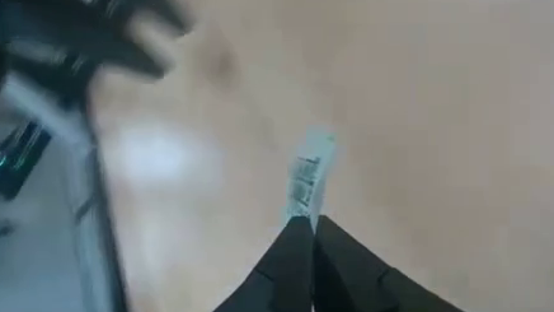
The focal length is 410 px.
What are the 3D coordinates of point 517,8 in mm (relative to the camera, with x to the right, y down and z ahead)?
(116, -71, 203)

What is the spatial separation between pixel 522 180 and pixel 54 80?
1.750ft

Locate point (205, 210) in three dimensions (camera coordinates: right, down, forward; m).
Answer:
(-0.059, 0.045, 0.332)

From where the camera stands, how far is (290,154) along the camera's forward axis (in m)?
0.282

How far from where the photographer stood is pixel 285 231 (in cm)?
9.3

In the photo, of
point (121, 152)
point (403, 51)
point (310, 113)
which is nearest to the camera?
point (403, 51)

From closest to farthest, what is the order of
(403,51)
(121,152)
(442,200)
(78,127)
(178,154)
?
(442,200)
(403,51)
(178,154)
(121,152)
(78,127)

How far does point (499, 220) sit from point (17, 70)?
0.540 m

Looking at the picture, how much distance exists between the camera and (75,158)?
51.3 cm

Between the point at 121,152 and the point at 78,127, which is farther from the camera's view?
the point at 78,127

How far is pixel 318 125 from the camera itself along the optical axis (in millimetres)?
271

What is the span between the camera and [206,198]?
1.096 feet

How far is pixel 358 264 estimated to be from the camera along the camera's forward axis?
0.076 metres

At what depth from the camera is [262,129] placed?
30.6 cm

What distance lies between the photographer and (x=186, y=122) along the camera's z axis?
1.223 ft

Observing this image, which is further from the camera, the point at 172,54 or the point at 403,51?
the point at 172,54

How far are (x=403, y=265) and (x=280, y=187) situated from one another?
0.100 m

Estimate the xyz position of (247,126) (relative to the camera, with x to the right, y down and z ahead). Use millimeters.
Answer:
(-23, -22, 317)

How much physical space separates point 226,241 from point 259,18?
17.7 cm

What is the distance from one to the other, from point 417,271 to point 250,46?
21.2 centimetres

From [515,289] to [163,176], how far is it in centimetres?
29.5

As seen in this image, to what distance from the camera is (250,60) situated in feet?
1.075
